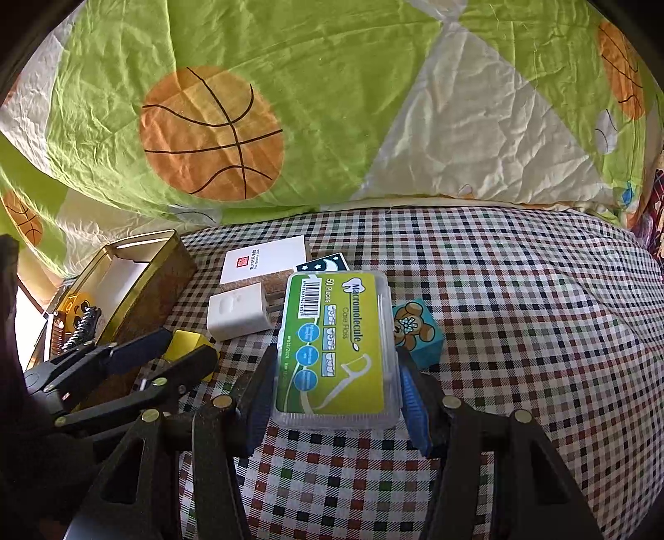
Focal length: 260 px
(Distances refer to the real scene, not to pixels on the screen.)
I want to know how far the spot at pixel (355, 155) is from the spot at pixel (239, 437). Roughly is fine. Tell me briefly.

Estimated: 0.23 meters.

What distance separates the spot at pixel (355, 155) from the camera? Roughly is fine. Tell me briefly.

About 0.21 meters.

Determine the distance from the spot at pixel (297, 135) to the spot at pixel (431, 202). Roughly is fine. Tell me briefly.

I'd say 0.16 meters.

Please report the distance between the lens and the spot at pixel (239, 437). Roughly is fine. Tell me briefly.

Close to 0.06 meters.

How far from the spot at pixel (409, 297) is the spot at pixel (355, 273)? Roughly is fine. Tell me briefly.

It comes to 0.08 meters.

